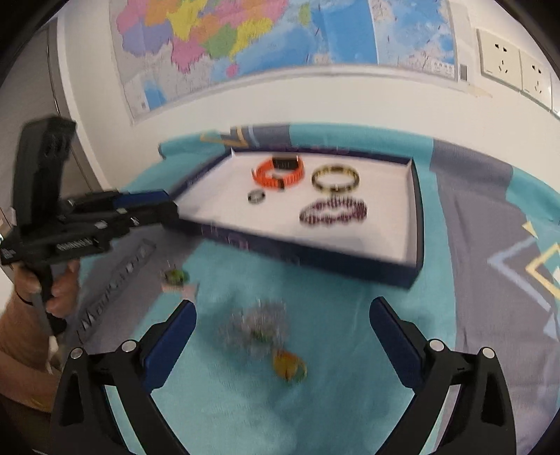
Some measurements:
How much distance lies between the point at (250, 143) and the point at (238, 304), point to point? In metres, please. Round it. -> About 0.36 meters
What is the direct line distance between the point at (320, 359) and the point at (122, 102)? In metres, please. Round it. -> About 0.93 meters
between the point at (122, 102) and the point at (238, 304) which is further from camera -> The point at (122, 102)
Quick check: how far is the point at (165, 269) from the point at (439, 167)? In metres, please. Round it. -> About 0.42 meters
Is the point at (320, 359) more distant from the camera than 0.059 meters? Return a boolean. -> True
Depth-wise, how much farther is the point at (290, 150) than the point at (165, 269)? In metres, please. Round it. -> About 0.10 meters
Who is nearer to the camera, the point at (439, 167) or the point at (250, 143)? -> The point at (439, 167)
